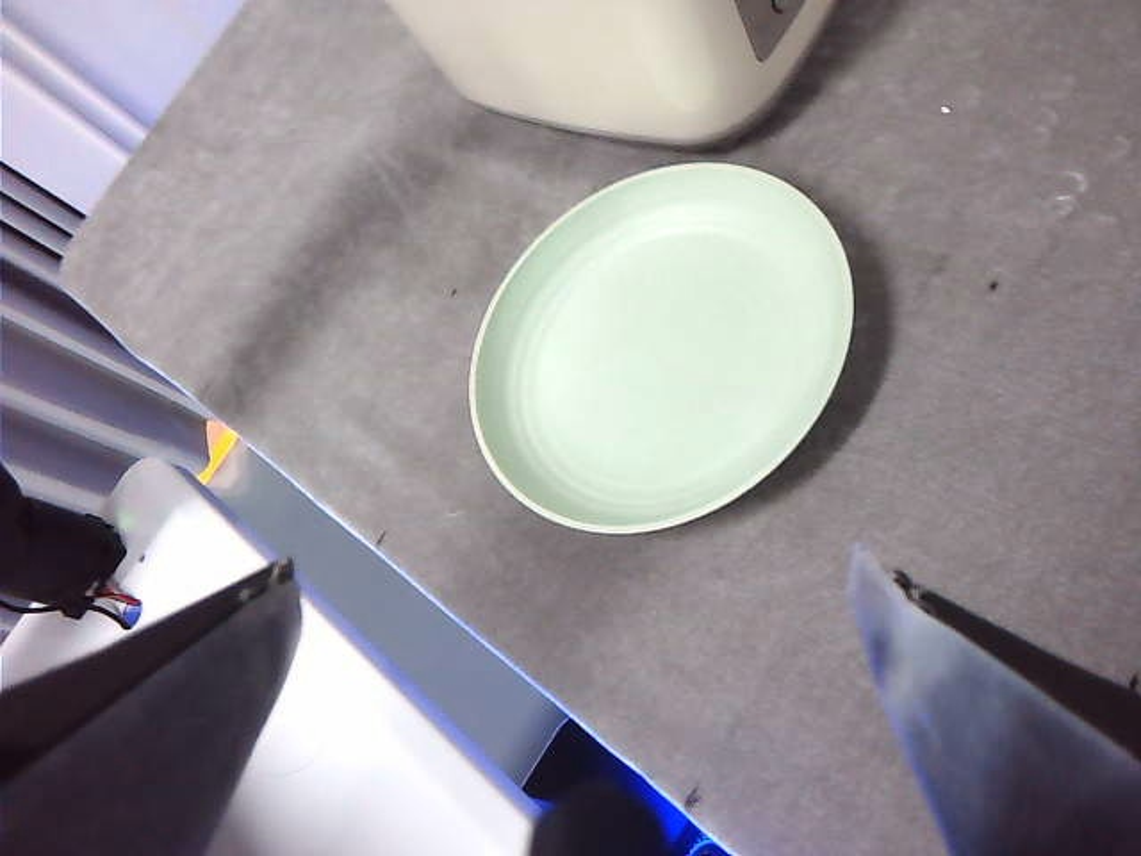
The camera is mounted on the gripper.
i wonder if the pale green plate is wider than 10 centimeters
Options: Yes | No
Yes
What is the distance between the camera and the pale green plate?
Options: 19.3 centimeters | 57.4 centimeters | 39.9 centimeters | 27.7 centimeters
39.9 centimeters
